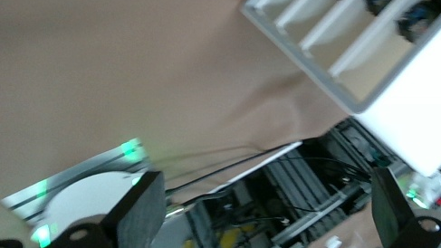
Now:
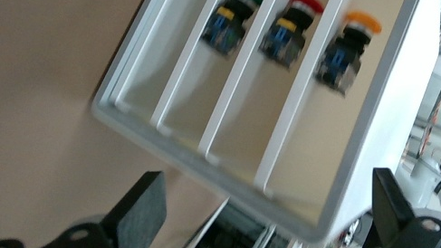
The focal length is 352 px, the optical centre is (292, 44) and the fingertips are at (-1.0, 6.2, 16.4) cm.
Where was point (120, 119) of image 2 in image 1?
[256, 17]
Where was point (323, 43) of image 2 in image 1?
out of view
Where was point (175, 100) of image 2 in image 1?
[293, 17]
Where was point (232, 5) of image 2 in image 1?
out of view
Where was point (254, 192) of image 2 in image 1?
[327, 75]
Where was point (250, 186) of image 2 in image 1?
[325, 72]
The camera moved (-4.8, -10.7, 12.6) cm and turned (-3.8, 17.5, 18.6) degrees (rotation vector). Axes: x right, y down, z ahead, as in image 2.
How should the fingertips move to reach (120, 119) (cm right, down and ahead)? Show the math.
Same point in image 1: (256, 17)
Lens distortion: small
Without the rotation = (256, 17) rotated by (3.8, -17.5, -18.6) degrees = (130, 23)
Disparity in y = 23 - 119 = -96 px
Pixels from centre = 23 - 44 = -21 px
Depth = (focal length · move down - pixels from centre · move ahead) / disparity = (352 · (-10.7) - (-21) · 12.6) / (-96) = (-3766.4 - (-264.6)) / (-96) = -3501.8 / (-96) = 36.5 cm
Right of the camera ≈ -18.0 cm
Down from the camera ≈ 7.8 cm
From the fingertips = (right, down, depth) - fingertips = (-18.0, 7.8, 36.5) - (-1.0, 6.2, 16.4) = (-17.0, 1.6, 20.1) cm
Would closing now pinch that exact spot? no
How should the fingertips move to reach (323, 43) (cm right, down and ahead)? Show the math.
Same point in image 1: out of view, so can't triangulate
Depth ≈ 31.8 cm
Right of the camera = (x - centre x) · depth / focal length = (323 - 292) · 31.8 / 352 = 2.8 cm
Down from the camera = (y - centre y) · depth / focal length = (43 - 44) · 31.8 / 352 = -0.1 cm
From the fingertips = (right, down, depth) - fingertips = (2.8, -0.1, 31.8) - (-1.0, 6.2, 16.4) = (3.8, -6.3, 15.4) cm
Would closing now pinch that exact spot? no
